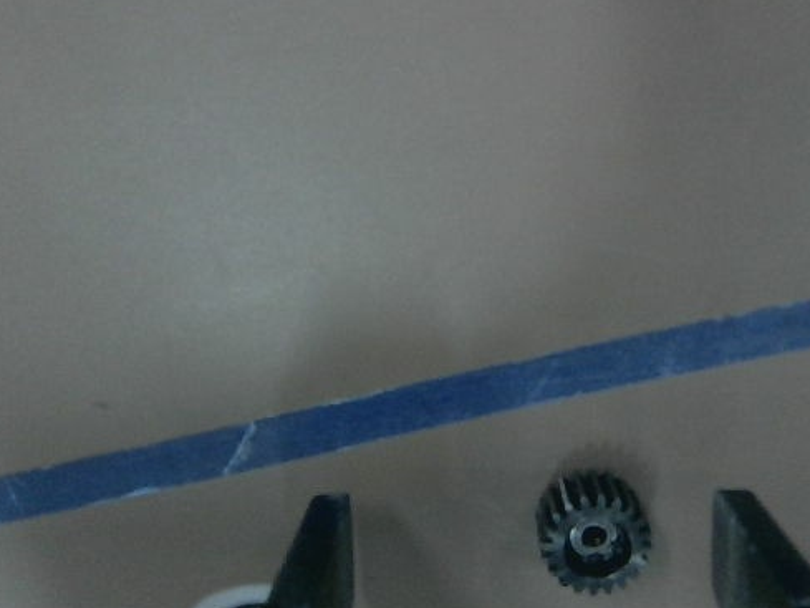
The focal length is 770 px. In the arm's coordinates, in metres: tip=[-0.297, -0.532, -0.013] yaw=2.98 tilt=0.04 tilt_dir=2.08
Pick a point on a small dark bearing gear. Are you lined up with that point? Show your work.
Small dark bearing gear: pixel (593, 534)
Where the gripper would land: (529, 523)
Offset right in the image ~ 0.013 m
Offset up in the image ~ -0.002 m
Image right, in the arm's axes = (cos(yaw), sin(yaw)) = (cos(2.98), sin(2.98)) = (-0.987, 0.161)
Image up, in the arm's axes = (-sin(yaw), cos(yaw)) = (-0.161, -0.987)
Move = offset right * image right + offset up * image up = 0.013 * (-0.987, 0.161) + (-0.002) * (-0.161, -0.987) = (-0.013, 0.004) m
Goal = tip + move = (-0.297, -0.532) + (-0.013, 0.004) = (-0.310, -0.528) m
Length of the move = sqrt((-0.013)**2 + 0.004**2) = 0.014 m
Lined up (within 0.02 m)? 0.014 < 0.02, so yes
